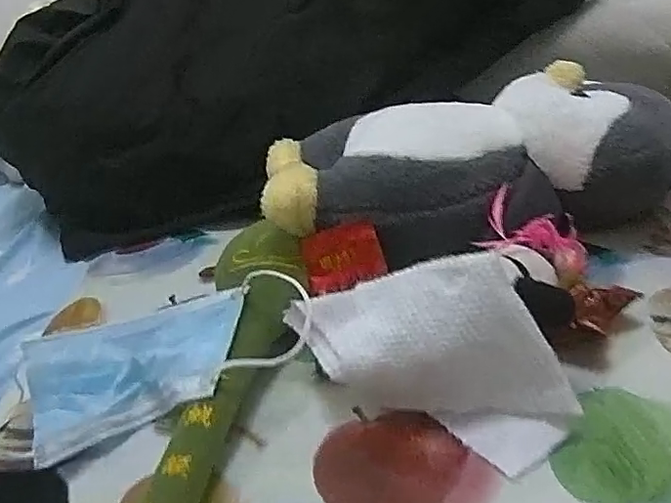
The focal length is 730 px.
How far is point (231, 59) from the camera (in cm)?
63.0
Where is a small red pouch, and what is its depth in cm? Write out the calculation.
Pixel: (345, 256)
Edges: (306, 267), (381, 247)
Size in pixels = √((381 − 306)² + (267 − 247)²) = 78 px
Physical size ≈ 5.2 cm
Distance from the camera = focal length × physical size / size in pixels = 730 × 5.2 / 78 = 48.7 cm
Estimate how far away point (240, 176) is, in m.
0.63
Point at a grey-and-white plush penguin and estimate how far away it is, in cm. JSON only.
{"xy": [484, 168], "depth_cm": 47.6}
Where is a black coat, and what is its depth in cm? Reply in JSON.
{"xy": [289, 31], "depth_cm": 63.2}
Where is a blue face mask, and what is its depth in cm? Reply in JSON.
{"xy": [123, 383], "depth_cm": 44.3}
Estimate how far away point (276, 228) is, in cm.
48.1
